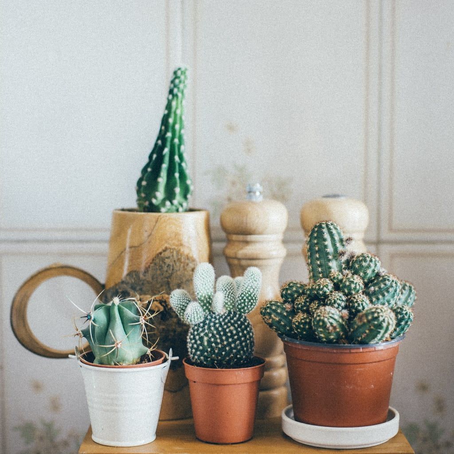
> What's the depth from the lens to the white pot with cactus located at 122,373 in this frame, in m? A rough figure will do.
The white pot with cactus located at 122,373 sits about 0.55 m away.
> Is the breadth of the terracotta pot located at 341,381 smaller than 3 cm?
Nope.
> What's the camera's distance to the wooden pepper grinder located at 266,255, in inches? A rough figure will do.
The camera is 25 in from the wooden pepper grinder located at 266,255.
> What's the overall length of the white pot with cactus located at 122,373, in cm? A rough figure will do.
I make the white pot with cactus located at 122,373 about 10 cm.
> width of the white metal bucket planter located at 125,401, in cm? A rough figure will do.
Best guess: 7 cm.
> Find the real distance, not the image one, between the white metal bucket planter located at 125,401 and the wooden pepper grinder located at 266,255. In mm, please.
It's about 158 mm.
